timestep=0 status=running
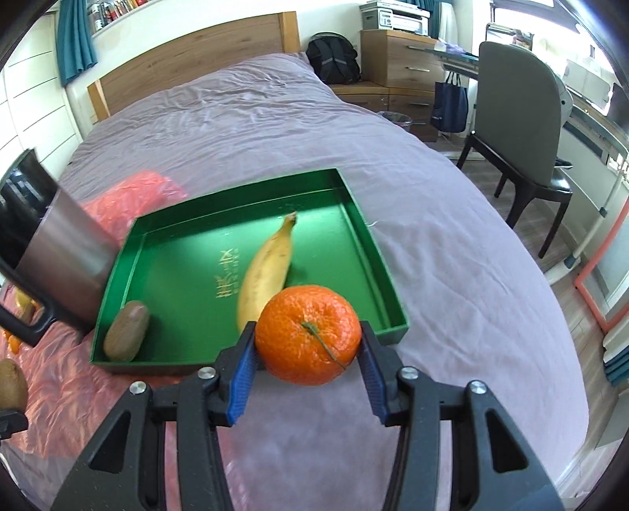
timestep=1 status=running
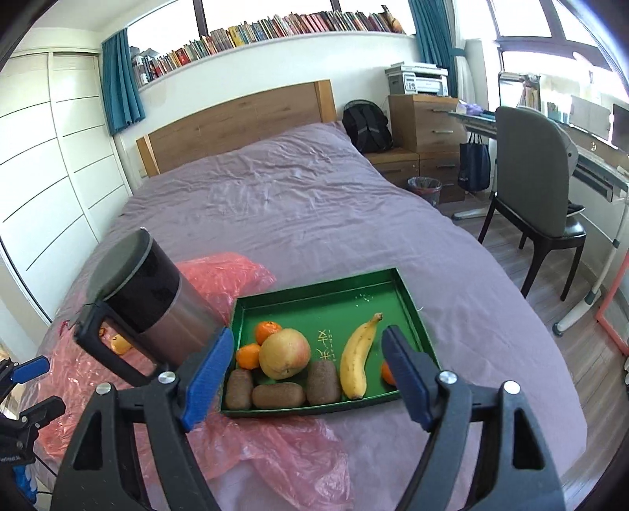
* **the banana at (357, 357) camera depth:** 293 mm.
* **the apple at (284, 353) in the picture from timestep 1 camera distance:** 295 mm.
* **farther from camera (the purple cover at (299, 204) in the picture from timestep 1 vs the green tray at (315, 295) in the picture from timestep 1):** The purple cover.
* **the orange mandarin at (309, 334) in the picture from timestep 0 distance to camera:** 92 mm.
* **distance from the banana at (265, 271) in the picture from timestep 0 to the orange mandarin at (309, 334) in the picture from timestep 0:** 121 mm.
